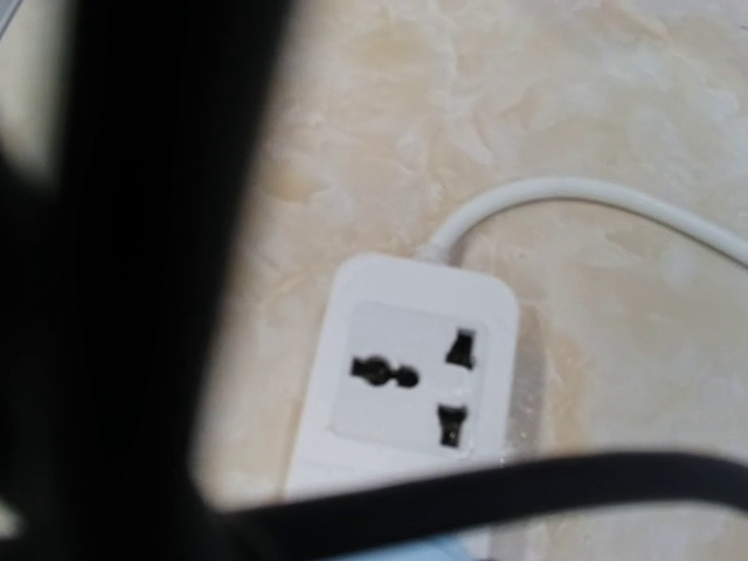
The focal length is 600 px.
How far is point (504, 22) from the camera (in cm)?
22.8
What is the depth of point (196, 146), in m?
0.202
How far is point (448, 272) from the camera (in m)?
0.153
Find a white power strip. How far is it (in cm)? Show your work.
Location: (411, 380)
Edge pixels: (392, 482), (426, 263)
Size in the image = √((426 - 392)² + (482 - 263)²) = 222 px
Real size ≈ 5.5 cm
Distance = focal length · real size / size in the image = 600 · 5.5 / 222 = 14.9 cm
